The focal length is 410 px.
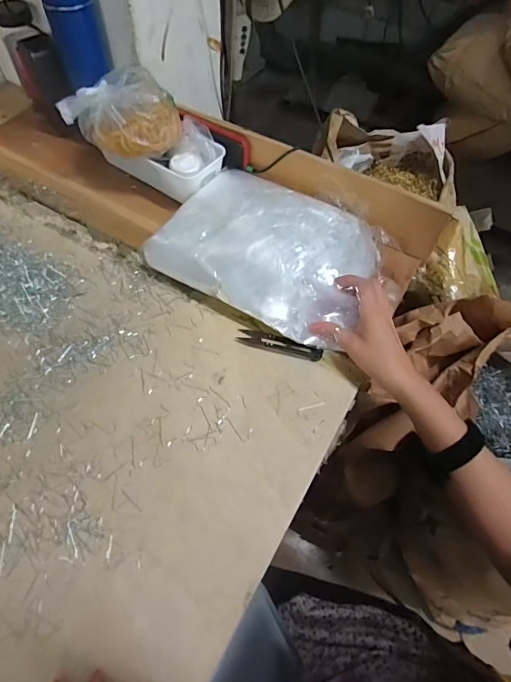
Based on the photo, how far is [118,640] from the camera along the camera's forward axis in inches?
13.38

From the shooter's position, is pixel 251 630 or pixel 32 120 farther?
pixel 32 120

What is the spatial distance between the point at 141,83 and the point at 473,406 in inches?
23.76

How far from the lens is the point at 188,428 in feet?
1.43

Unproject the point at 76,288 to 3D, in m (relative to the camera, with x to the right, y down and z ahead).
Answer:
(-0.226, -0.066, 0.518)

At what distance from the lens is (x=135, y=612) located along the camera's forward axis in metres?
0.35

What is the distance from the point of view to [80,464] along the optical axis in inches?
16.17

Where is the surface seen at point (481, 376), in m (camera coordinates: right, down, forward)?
(0.326, 0.051, 0.593)

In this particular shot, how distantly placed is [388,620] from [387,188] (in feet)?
1.73

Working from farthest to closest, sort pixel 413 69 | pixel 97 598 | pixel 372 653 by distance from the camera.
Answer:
pixel 413 69, pixel 372 653, pixel 97 598

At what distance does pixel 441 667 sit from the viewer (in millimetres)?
426

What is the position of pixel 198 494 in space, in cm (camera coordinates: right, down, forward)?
(-5.5, 14.9, 40.0)

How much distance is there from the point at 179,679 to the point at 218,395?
9.73 inches

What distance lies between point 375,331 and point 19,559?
1.325 ft

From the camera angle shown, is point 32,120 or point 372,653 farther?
point 32,120

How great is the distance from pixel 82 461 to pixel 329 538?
69.9cm

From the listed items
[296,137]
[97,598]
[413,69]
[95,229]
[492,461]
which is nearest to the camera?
[97,598]

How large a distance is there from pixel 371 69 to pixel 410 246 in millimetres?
1913

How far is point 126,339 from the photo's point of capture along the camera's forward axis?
0.48 m

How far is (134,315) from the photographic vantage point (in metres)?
0.51

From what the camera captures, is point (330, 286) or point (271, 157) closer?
point (330, 286)

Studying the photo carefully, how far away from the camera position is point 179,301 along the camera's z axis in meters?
0.52

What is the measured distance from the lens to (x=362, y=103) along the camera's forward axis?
6.978ft
